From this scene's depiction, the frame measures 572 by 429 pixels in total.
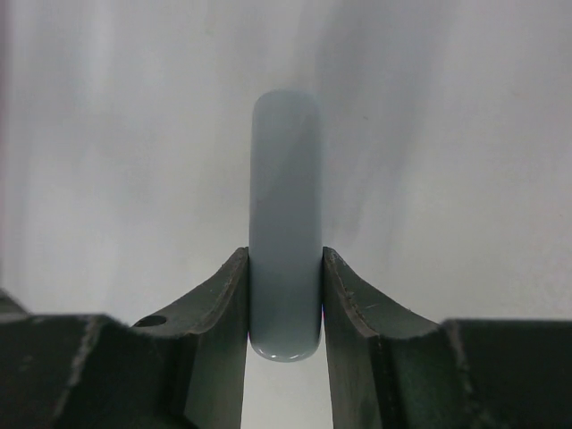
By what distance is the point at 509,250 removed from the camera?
0.15 meters

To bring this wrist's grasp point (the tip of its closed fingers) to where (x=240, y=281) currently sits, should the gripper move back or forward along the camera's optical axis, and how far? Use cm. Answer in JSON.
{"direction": "back", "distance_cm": 4.0}

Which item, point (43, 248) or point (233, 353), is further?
point (43, 248)

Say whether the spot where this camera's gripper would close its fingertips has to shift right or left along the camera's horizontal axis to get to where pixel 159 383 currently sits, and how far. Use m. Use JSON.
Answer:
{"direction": "left", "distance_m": 0.018}

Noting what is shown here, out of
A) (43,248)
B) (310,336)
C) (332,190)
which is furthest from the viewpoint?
(43,248)

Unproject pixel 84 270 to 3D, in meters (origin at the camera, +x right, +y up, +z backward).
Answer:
(-0.184, -0.056, -0.311)

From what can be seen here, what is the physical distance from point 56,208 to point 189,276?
0.549 feet

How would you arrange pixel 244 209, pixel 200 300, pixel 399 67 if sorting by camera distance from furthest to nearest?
1. pixel 244 209
2. pixel 399 67
3. pixel 200 300

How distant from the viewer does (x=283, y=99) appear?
141mm

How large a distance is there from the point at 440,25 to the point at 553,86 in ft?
0.18

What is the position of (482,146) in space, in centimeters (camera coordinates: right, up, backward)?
(8.7, 2.8, -15.6)

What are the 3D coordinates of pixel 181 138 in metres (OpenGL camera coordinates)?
(-0.074, 0.048, -0.239)

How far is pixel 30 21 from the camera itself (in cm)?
30.6

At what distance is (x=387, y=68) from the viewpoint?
0.565 ft

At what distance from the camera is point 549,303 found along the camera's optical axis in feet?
0.49

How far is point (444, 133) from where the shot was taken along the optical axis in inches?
6.41

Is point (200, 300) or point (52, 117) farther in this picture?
point (52, 117)

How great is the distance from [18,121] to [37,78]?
0.177 ft

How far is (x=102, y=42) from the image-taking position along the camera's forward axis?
0.27m

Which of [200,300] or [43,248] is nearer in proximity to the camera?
[200,300]

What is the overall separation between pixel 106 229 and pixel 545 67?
30.6cm

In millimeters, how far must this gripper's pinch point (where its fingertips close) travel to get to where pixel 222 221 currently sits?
92

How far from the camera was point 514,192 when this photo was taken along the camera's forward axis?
15.2cm

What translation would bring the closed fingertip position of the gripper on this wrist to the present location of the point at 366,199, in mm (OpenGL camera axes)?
(42, 22, -34)

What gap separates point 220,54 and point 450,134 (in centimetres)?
14.4

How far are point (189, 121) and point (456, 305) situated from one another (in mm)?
194

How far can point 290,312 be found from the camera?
127 millimetres
